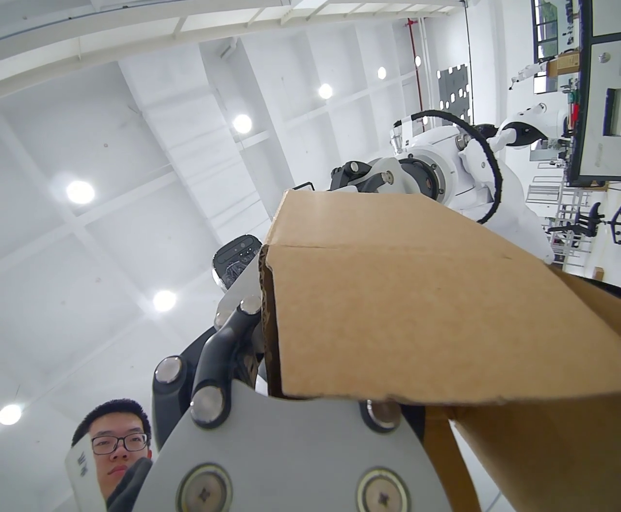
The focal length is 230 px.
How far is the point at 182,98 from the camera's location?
3.208 meters

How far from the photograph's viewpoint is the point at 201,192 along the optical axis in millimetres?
3540

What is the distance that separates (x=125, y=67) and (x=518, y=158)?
25.569ft

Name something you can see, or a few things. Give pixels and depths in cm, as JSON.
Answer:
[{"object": "carton", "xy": [412, 310], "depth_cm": 7.0}]

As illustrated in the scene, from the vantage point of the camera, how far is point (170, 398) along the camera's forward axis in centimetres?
6.5

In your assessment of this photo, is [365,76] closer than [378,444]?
No

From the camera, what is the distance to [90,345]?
10.129ft

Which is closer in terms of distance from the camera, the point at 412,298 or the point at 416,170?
the point at 412,298

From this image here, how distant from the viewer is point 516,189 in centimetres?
44.5

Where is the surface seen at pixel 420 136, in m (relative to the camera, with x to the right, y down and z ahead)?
(0.127, -0.124, 0.248)

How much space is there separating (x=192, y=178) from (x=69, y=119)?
157.0 centimetres

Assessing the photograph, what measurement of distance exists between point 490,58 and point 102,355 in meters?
8.851

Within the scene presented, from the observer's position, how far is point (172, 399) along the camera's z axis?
6.5cm

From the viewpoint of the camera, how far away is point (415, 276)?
7.8cm

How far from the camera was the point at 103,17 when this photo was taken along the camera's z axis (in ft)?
7.022

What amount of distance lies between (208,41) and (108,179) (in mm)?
2664

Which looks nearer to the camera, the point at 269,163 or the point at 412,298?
the point at 412,298

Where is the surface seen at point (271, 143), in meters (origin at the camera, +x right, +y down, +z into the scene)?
(-0.582, -1.868, 4.110)
